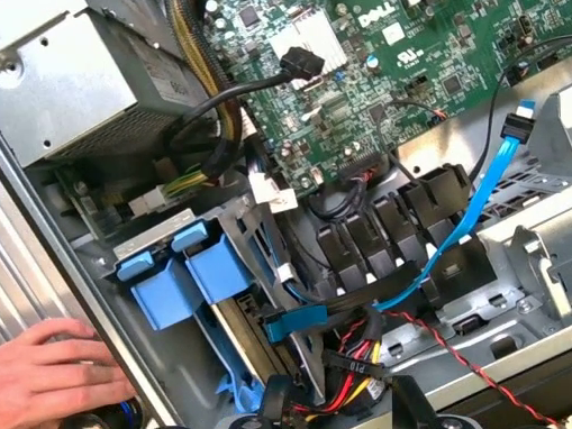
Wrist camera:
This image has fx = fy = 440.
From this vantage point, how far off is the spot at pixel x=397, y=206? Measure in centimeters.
27.4

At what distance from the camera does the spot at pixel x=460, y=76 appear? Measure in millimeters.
325

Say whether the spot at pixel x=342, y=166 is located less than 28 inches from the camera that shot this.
Yes

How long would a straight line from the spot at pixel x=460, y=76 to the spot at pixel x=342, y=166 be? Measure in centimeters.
11.0

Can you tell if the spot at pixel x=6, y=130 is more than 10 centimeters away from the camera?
Yes

